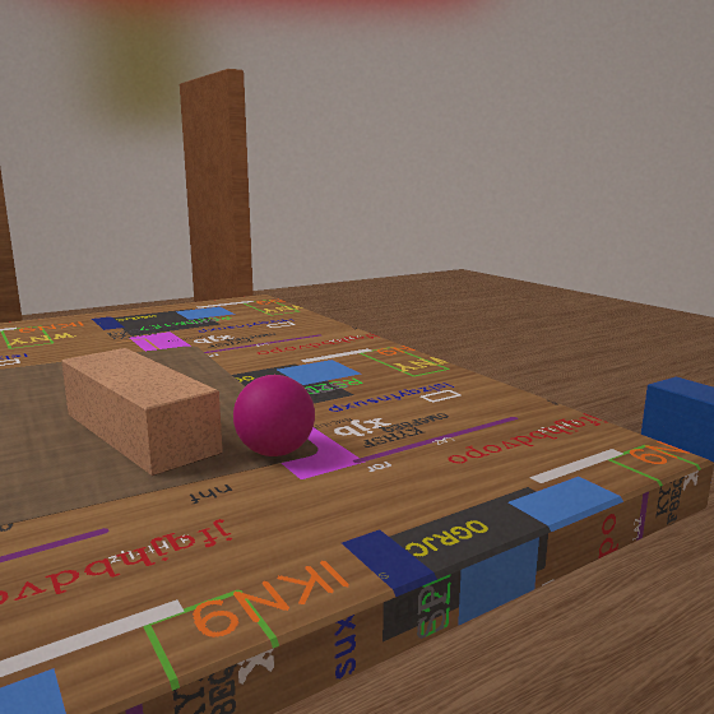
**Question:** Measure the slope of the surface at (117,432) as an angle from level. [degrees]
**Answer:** 90°

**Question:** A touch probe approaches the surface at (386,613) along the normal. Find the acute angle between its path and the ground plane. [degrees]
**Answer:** 0°

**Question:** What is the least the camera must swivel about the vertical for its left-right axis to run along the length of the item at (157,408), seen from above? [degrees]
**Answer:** 47°

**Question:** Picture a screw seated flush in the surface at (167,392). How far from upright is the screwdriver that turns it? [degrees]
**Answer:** 0°

